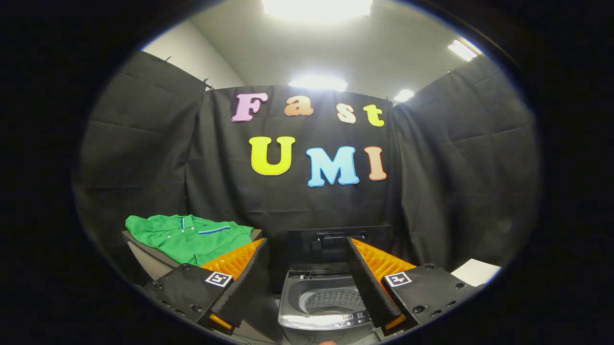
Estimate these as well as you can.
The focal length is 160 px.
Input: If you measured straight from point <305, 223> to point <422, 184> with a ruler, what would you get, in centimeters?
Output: 85.8 cm
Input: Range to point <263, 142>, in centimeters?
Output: 107.0 cm
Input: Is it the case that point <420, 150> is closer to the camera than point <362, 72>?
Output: Yes
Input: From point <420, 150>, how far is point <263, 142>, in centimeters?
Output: 116.7 cm
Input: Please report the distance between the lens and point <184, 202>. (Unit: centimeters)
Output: 85.0 cm
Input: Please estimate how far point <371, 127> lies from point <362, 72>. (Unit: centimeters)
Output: 191.1 cm
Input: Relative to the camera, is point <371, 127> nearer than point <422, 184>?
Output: No
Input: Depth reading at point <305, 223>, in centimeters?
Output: 100.3 cm
